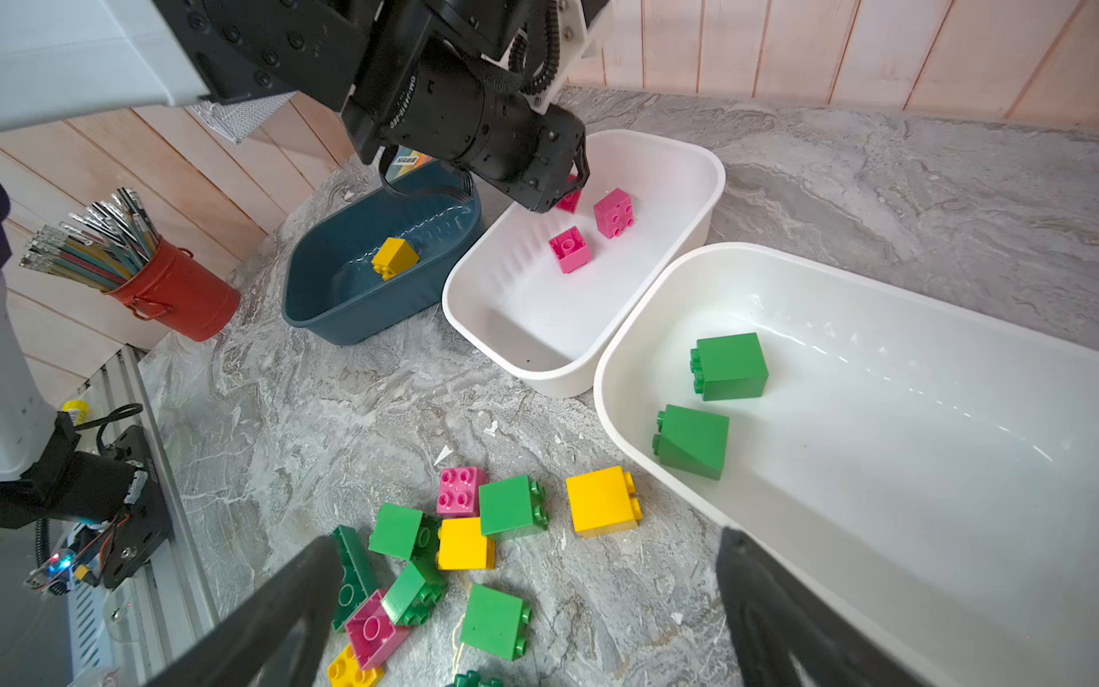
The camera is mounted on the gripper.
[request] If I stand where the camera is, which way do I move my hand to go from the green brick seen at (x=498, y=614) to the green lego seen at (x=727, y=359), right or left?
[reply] right
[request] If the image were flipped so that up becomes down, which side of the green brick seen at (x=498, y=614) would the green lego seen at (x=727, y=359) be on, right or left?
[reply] right
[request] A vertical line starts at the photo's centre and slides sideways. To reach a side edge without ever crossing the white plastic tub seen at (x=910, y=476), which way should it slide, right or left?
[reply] left
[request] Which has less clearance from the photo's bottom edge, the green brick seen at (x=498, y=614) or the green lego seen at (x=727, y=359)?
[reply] the green brick
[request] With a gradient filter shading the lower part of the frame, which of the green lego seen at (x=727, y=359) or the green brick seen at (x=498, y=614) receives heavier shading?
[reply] the green brick
